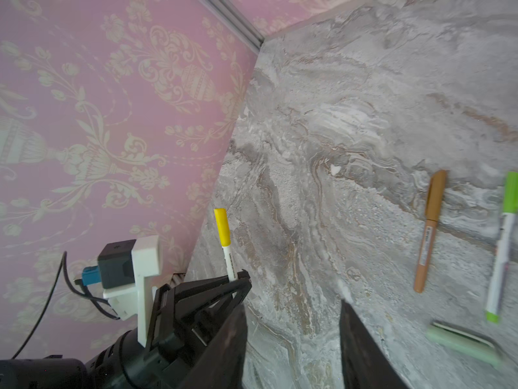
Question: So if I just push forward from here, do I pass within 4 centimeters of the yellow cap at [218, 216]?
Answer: No.

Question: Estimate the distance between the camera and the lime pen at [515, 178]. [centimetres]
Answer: ~22.0 centimeters.

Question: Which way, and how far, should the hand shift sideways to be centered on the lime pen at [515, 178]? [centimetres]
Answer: Right by 22.8 centimeters.

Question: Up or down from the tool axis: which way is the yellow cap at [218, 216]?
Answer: Down.

